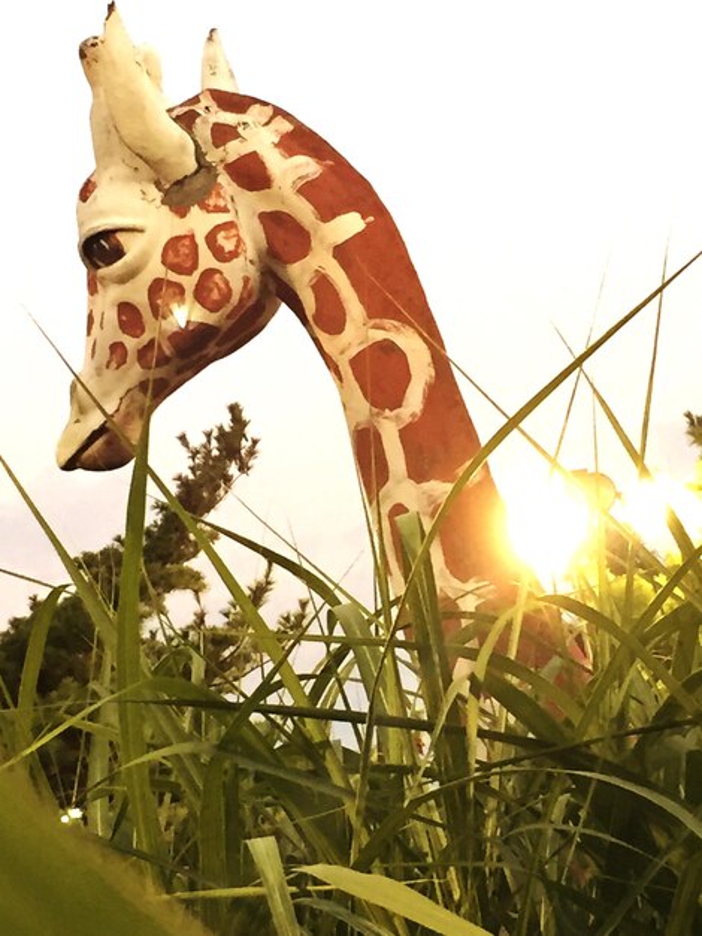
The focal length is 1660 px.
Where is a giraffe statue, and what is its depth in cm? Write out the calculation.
Position in the image: (229, 274)
Edges: (81, 50), (574, 655)
Apparent size = √((574 − 81)² + (655 − 50)²) = 780 px
Actual size ≈ 171.5 cm
Distance from the camera = focal length × actual size ÷ apparent size = 1660 × 171.5 ÷ 780 = 365.0 cm
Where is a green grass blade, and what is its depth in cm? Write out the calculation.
Position in the image: (133, 666)
Edges: (142, 851), (145, 426)
Apparent size = √((145 − 142)² + (851 − 426)²) = 425 px
Actual size ≈ 43.7 cm
Distance from the camera = focal length × actual size ÷ apparent size = 1660 × 43.7 ÷ 425 = 170.7 cm
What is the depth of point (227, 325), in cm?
383.6
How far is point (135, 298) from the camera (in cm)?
382.5
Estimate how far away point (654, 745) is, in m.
1.77
